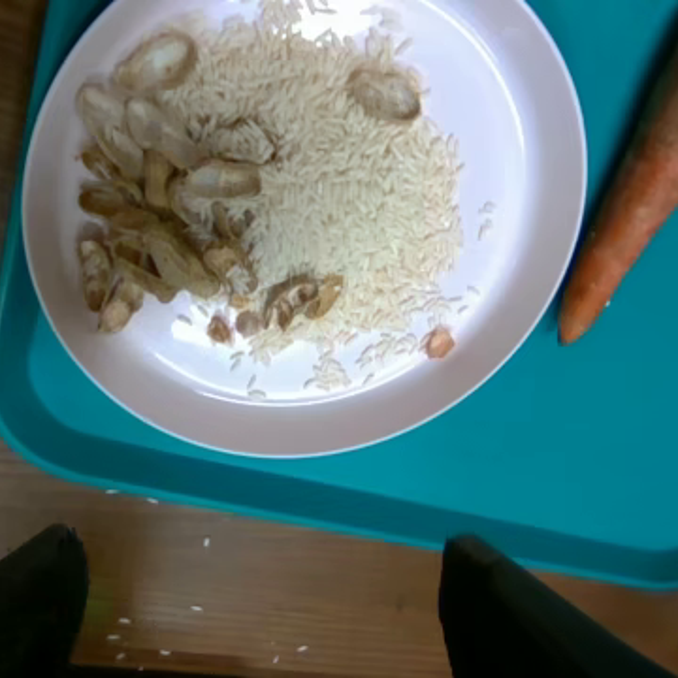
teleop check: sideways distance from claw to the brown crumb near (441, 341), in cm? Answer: 7.2 cm right
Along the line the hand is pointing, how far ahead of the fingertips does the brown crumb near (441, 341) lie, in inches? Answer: 6.0 in
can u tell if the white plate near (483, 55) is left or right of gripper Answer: right
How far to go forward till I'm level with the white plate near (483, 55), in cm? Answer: 14.1 cm
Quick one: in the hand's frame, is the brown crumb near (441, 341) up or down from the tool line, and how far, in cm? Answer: 3.7 cm down
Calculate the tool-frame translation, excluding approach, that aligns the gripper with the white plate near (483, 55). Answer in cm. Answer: 6.9 cm right; 6.9 cm up
